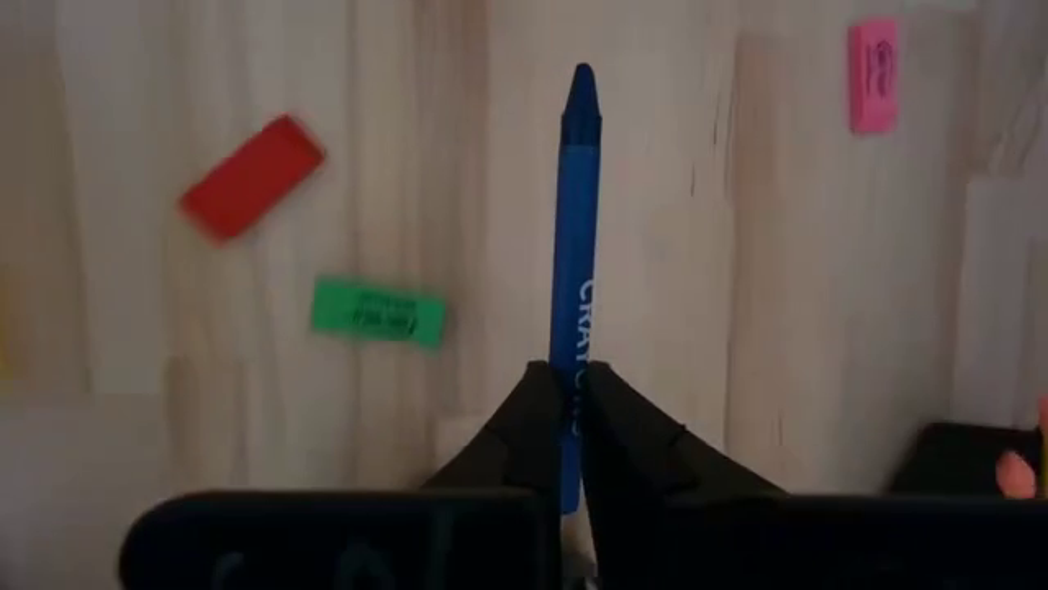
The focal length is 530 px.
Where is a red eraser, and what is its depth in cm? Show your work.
Pixel: (251, 174)
Edge pixels: (198, 226), (307, 133)
Apparent size = √((307 − 198)² + (226 − 133)²) = 143 px
Actual size ≈ 5.0 cm
Depth = focal length × actual size ÷ apparent size = 530 × 5.0 ÷ 143 = 18.5 cm
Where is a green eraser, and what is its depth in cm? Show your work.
Pixel: (377, 308)
Edge pixels: (313, 302), (445, 321)
Apparent size = √((445 − 313)² + (321 − 302)²) = 133 px
Actual size ≈ 4.9 cm
Depth = focal length × actual size ÷ apparent size = 530 × 4.9 ÷ 133 = 19.5 cm
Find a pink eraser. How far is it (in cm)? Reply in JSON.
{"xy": [873, 74], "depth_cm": 24.8}
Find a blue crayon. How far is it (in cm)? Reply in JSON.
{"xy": [575, 213], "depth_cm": 9.3}
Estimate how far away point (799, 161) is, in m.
0.249
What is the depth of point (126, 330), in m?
0.184
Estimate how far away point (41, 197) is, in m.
0.174
